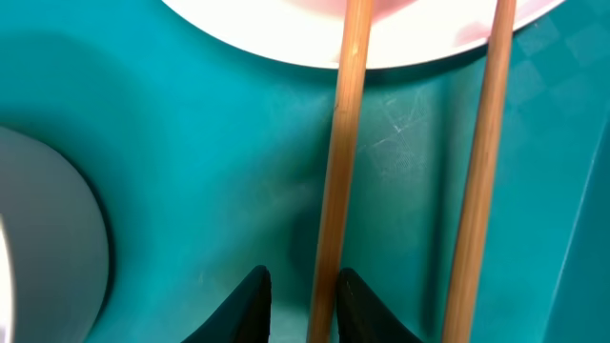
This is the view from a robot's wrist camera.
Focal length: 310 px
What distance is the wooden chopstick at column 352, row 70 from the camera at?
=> ~8.9 centimetres.
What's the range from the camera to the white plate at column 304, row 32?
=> ~10.7 centimetres.
